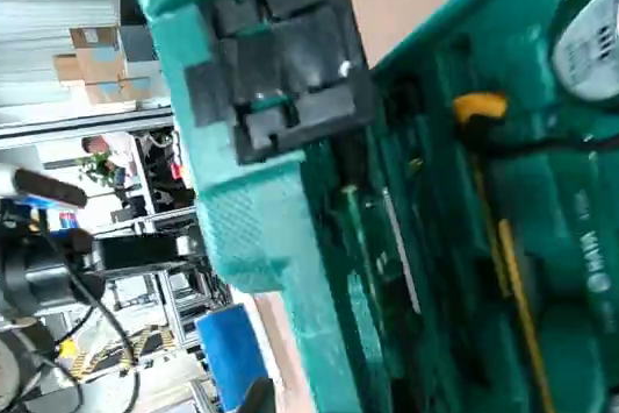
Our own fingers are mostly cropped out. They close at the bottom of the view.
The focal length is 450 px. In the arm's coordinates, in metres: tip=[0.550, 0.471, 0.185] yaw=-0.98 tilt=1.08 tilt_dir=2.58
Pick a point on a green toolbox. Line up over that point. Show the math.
Green toolbox: pixel (470, 213)
Going straight down, the gripper lands at: (591, 282)
Error right in the picture ~ -0.084 m
Error up in the picture ~ 0.004 m
Picture right, in the arm's axes = (cos(yaw), sin(yaw)) = (cos(-0.98), sin(-0.98)) = (0.557, -0.830)
Picture up, in the arm's axes = (-sin(yaw), cos(yaw)) = (0.830, 0.557)
Move = error right * picture right + error up * picture up = -0.084 * (0.557, -0.830) + 0.004 * (0.830, 0.557) = (-0.043, 0.072) m
Goal = tip + move = (0.550, 0.471) + (-0.043, 0.072) = (0.507, 0.543) m
Distance to move = sqrt((-0.043)**2 + 0.072**2) = 0.084 m
Already lined up (within 0.02 m)? 0.084 >= 0.02, so no
